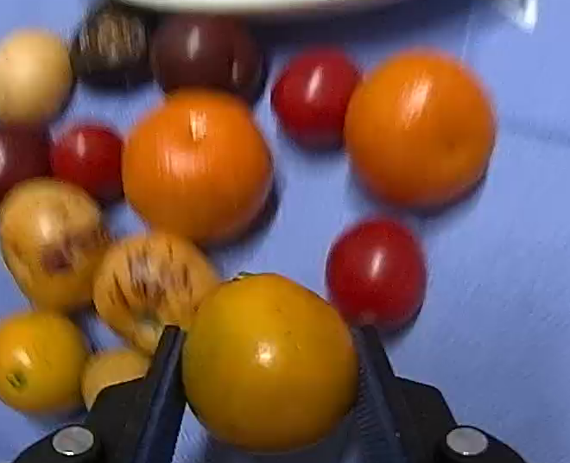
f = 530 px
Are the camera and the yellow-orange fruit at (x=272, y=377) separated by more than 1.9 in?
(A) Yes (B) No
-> (A) Yes
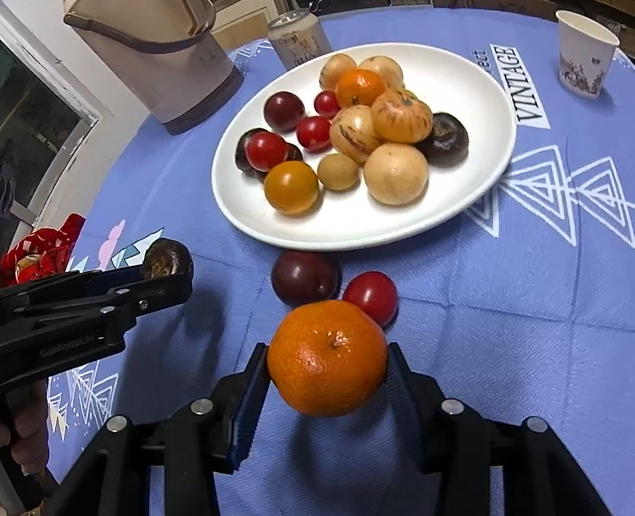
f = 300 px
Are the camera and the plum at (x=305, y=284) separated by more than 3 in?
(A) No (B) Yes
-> (B) Yes
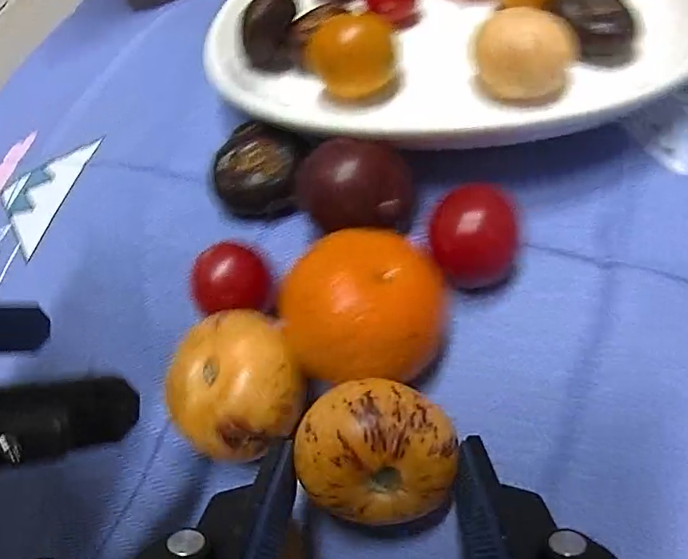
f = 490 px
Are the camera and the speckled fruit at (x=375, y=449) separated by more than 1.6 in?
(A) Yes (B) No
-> (A) Yes
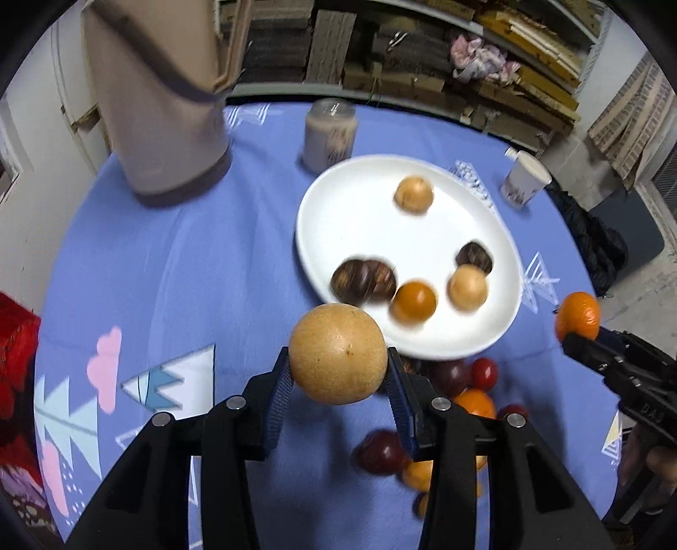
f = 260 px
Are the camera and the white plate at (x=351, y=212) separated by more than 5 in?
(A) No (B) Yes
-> (B) Yes
